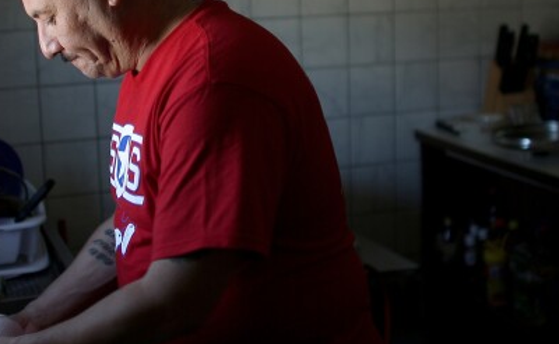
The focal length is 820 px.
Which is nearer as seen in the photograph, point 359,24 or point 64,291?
point 64,291

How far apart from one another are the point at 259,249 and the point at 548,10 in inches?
97.5

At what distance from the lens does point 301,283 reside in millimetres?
1151

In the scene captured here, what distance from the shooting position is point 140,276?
1.16 metres

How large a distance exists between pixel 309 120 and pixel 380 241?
2.02 metres

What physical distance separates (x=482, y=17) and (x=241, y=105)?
2236 mm

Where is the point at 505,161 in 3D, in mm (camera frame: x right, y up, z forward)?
(658, 34, 2481)

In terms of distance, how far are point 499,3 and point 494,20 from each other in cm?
6

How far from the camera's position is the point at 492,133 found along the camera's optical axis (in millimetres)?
2769

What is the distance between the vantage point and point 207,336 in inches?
45.4

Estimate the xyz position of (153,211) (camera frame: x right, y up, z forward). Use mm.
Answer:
(-171, -54, 1113)

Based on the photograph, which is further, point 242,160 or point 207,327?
point 207,327

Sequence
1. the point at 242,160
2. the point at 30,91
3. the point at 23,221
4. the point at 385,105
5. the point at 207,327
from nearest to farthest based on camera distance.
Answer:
the point at 242,160
the point at 207,327
the point at 23,221
the point at 30,91
the point at 385,105

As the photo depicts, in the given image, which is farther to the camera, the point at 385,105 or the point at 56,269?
the point at 385,105

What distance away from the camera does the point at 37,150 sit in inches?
99.3

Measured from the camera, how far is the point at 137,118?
3.66ft

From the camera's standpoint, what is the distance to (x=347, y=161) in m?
2.92

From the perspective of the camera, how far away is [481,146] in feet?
8.72

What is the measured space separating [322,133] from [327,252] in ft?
0.57

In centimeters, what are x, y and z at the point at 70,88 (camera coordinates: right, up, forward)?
(-65, 26, 252)

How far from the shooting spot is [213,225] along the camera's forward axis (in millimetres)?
936

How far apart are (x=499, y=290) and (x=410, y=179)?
54 cm

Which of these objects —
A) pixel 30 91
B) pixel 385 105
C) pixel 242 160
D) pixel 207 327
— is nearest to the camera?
pixel 242 160
